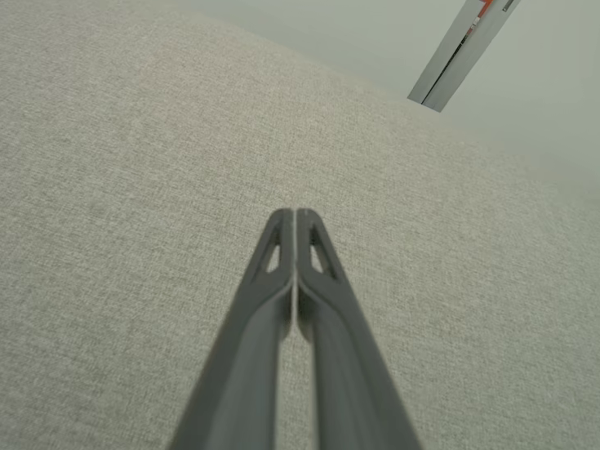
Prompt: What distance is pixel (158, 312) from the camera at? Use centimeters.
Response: 17 centimeters from the camera.

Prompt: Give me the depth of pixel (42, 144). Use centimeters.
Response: Roughly 20 centimeters.

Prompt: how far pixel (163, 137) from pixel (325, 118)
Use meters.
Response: I get 0.14 meters.

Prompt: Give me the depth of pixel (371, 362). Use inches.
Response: The depth is 3 inches.

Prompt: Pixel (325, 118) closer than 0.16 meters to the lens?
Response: No.

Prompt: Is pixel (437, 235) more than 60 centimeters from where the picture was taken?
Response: No.

